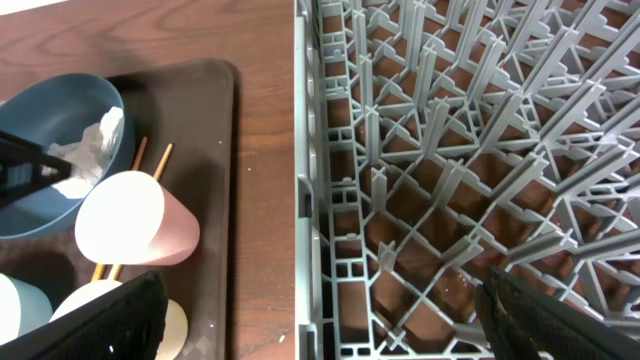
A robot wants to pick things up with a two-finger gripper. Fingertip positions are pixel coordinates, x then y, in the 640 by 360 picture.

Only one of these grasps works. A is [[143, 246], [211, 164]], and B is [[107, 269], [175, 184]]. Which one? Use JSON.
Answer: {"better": "B", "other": "finger_hits_object"}

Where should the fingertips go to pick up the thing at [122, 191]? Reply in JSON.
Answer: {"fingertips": [[114, 274], [167, 180]]}

